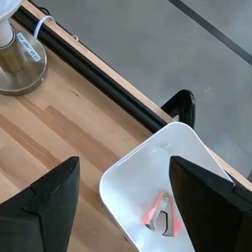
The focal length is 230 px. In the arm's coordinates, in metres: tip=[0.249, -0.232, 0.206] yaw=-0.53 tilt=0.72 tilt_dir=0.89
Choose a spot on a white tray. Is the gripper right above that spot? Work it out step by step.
White tray: pixel (186, 150)
Going straight down, the gripper lands at: (98, 187)
Error right in the image ~ 0.120 m
Error up in the image ~ 0.053 m
Image right, in the arm's axes = (cos(yaw), sin(yaw)) = (cos(-0.53), sin(-0.53)) = (0.863, -0.506)
Image up, in the arm's axes = (-sin(yaw), cos(yaw)) = (0.506, 0.863)
Move = error right * image right + error up * image up = 0.120 * (0.863, -0.506) + 0.053 * (0.506, 0.863) = (0.130, -0.015) m
Target = tip + move = (0.249, -0.232) + (0.130, -0.015) = (0.379, -0.247) m
Length of the move = sqrt(0.130**2 + (-0.015)**2) = 0.131 m
Lined up (within 0.02 m)? 0.131 >= 0.02, so no
